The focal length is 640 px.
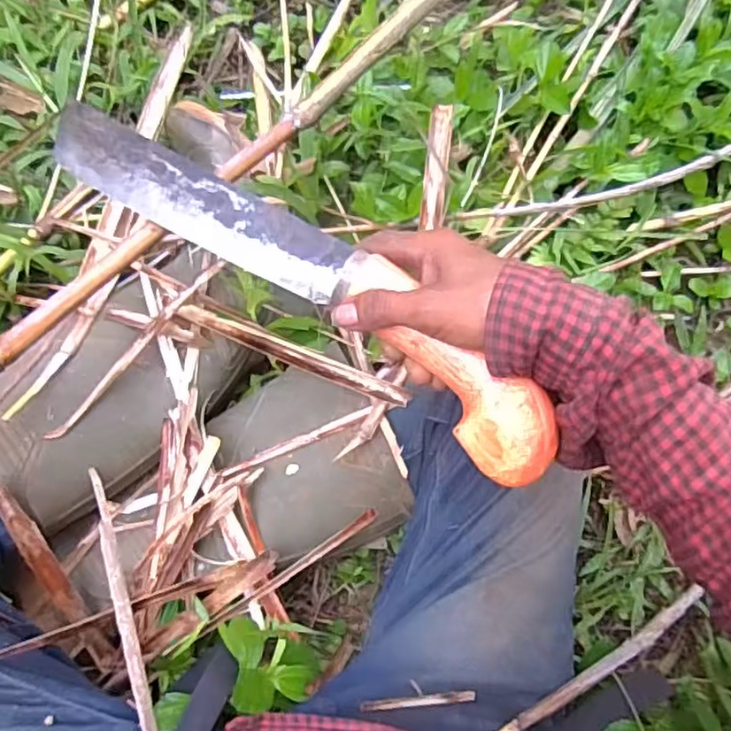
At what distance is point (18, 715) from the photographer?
1.298 ft

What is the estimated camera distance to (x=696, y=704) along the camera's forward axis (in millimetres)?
475

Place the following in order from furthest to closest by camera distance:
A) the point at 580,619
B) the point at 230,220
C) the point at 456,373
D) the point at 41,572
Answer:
the point at 580,619, the point at 41,572, the point at 230,220, the point at 456,373

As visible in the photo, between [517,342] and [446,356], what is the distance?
5.0cm

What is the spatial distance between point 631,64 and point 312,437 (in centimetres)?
50.5

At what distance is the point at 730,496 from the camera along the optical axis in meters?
0.290

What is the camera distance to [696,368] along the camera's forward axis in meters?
0.294

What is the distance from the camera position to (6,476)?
0.445m

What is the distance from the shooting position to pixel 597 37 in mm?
685

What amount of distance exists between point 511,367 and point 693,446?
0.090 metres

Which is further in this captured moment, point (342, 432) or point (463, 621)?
point (342, 432)

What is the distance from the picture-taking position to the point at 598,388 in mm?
303

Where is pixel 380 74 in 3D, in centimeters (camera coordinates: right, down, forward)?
(1.5, -30.0, 66.0)

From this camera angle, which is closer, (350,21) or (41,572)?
(41,572)

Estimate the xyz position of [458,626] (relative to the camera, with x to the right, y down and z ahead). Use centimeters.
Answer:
(6.3, 17.6, 43.2)

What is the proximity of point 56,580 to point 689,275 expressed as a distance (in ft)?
2.015

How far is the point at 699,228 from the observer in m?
0.594

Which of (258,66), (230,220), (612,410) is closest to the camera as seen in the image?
(612,410)

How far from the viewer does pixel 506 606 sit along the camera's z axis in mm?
432

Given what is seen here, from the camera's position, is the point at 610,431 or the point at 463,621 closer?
the point at 610,431

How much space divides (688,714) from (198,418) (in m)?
0.437

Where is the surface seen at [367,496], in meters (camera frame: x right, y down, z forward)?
(0.002, 0.101, 0.493)

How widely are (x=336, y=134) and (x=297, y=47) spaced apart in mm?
180
